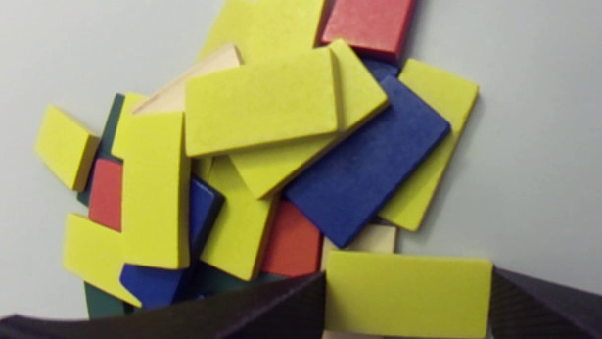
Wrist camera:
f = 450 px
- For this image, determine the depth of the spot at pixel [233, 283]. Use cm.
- About 12.4 centimetres from the camera.
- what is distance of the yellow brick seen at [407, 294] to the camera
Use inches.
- Looks like 5.3 inches.
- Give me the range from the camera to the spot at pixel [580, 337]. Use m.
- Depth: 0.060 metres.
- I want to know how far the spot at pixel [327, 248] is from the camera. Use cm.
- It's about 12.0 centimetres away.
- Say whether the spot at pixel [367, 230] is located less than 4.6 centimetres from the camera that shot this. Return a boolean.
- false
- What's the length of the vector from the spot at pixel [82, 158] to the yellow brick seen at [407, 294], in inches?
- It comes to 4.8 inches.
